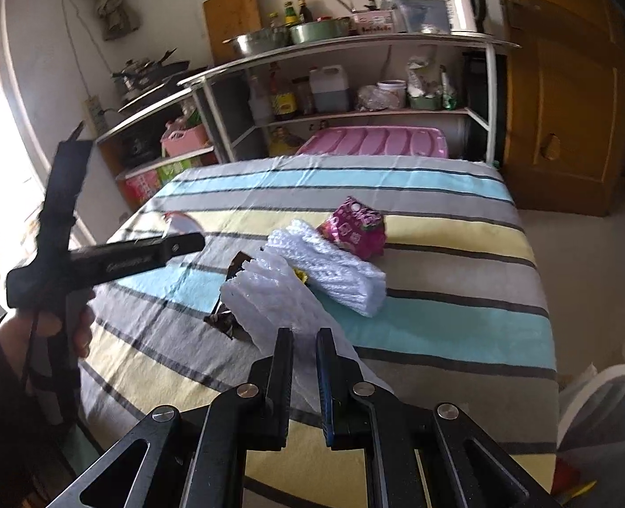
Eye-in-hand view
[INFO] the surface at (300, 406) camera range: 14.7 cm
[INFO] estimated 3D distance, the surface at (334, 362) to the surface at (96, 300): 33.1 cm
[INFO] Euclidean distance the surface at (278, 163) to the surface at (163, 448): 42.0 cm
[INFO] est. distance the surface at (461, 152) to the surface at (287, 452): 142.1 cm
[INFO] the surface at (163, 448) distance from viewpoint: 4.7 cm
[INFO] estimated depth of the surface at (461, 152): 115.5 cm
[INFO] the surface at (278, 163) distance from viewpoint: 42.0 cm
